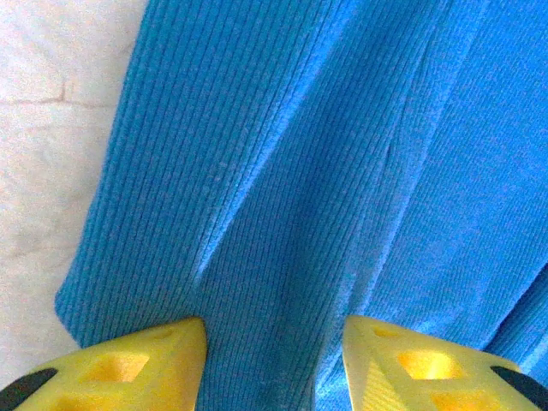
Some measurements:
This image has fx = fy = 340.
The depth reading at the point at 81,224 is 7.2 centimeters.
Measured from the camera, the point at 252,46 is 6.7 centimeters away.
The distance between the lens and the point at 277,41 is 6.8 centimeters.
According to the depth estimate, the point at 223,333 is 8.8 centimeters from the camera.
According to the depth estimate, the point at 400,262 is 10.1 centimeters from the camera.
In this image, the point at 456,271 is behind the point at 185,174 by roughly 4.0 centimeters.
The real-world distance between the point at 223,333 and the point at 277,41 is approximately 7.1 centimeters.
